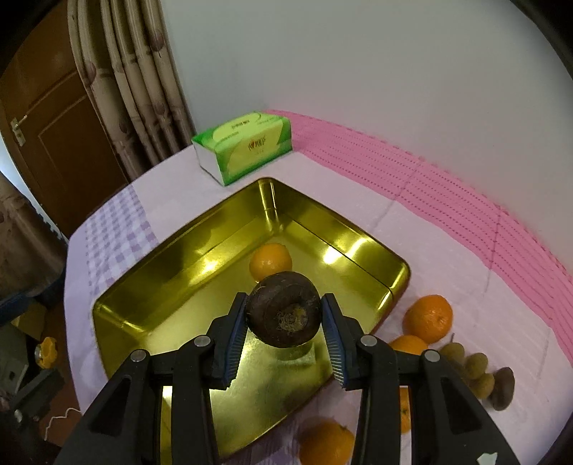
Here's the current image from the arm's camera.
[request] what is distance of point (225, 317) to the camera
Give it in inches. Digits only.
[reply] 3.8
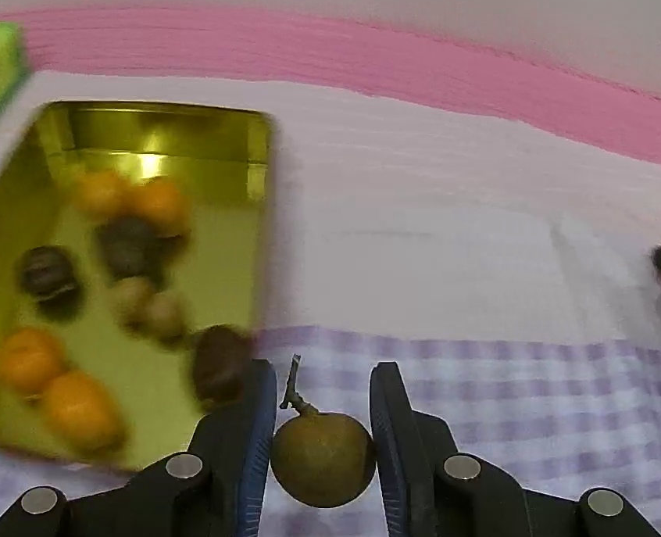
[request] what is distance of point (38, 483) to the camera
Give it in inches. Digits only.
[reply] 7.8
